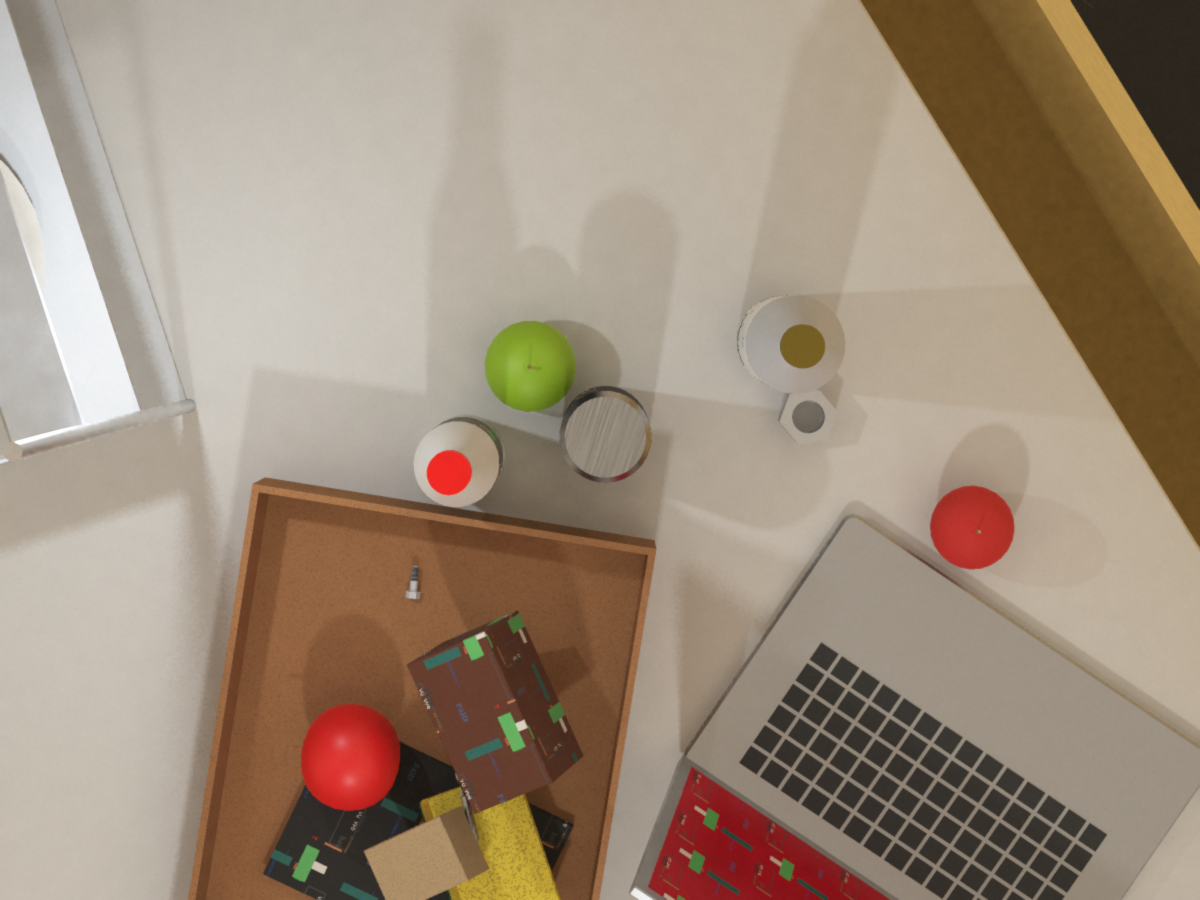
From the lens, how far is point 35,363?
1674mm

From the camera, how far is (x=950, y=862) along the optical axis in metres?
2.104

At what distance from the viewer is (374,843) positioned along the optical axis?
6.902 feet

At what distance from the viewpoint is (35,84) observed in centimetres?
207.8

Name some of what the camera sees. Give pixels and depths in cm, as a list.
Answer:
- box (496, 712): 197.9 cm

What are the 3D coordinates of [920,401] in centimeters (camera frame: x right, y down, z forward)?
(24.3, -3.7, 209.7)

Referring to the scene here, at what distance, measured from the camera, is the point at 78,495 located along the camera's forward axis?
2102 mm

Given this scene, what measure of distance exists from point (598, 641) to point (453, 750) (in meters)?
0.169

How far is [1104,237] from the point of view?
223.4cm

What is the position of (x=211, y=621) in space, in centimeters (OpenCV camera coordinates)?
(-29.6, 13.1, 210.7)

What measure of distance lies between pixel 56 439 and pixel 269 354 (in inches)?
21.30

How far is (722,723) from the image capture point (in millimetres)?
2099

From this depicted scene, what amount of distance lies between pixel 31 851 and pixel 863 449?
706 millimetres

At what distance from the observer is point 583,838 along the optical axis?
2113 millimetres

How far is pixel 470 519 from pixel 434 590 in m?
0.099
